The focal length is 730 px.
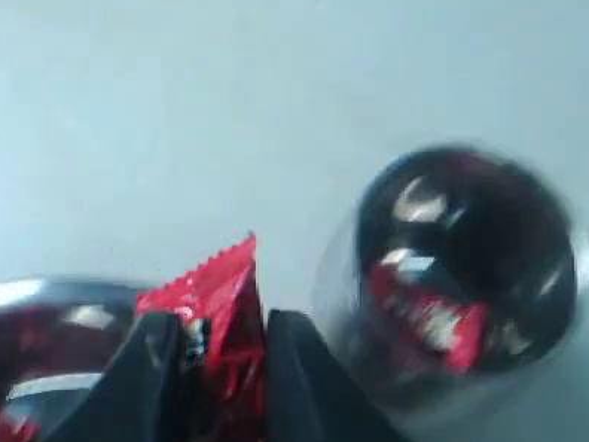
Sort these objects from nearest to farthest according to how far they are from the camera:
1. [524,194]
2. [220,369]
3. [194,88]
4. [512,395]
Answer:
[220,369], [524,194], [512,395], [194,88]

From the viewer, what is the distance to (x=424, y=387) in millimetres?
211

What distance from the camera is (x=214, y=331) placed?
10.7cm

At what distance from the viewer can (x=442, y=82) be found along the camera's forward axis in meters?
0.32

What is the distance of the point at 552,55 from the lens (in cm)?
33.1

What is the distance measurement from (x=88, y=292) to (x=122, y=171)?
0.234 feet

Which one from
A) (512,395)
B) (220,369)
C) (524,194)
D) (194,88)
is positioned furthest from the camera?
(194,88)

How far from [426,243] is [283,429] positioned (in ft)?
0.55

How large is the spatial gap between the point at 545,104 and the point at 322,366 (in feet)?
0.84

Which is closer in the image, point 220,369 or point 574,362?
point 220,369

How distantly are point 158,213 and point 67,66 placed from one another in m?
0.08

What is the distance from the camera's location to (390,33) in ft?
1.08

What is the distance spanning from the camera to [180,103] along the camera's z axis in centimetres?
31.0

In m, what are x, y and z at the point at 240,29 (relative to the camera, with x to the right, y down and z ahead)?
(-0.024, -0.087, 0.327)

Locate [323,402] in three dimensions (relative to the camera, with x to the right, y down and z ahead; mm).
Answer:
(3, 21, 90)

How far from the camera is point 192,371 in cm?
10.4

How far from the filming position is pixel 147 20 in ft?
1.07

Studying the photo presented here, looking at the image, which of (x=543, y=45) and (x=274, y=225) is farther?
(x=543, y=45)

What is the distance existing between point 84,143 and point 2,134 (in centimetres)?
3.5

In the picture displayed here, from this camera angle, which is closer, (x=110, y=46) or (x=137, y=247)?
(x=137, y=247)

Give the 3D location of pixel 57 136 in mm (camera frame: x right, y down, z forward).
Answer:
(-100, -36, 300)

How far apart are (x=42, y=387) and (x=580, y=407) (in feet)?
0.62

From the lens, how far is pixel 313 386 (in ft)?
0.30
